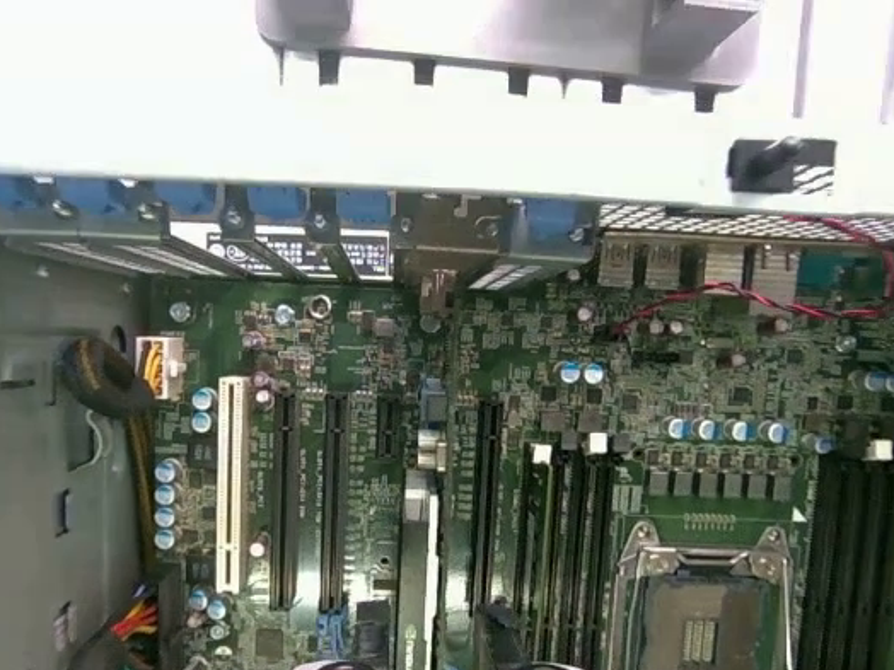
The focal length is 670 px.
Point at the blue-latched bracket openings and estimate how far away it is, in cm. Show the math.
Pixel: (285, 212)
Opposite edges: (251, 205), (306, 205)
Size in pixels = 306 - 251 = 55 px
Actual size: about 1.2 cm
Depth = focal length * actual size / size in pixels = 670 * 1.2 / 55 = 14.6 cm
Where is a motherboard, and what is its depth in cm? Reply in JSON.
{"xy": [678, 438], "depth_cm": 27.5}
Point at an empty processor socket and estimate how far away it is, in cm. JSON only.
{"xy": [705, 618], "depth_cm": 28.2}
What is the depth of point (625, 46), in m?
0.275
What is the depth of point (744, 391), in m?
0.274
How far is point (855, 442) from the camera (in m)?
0.269
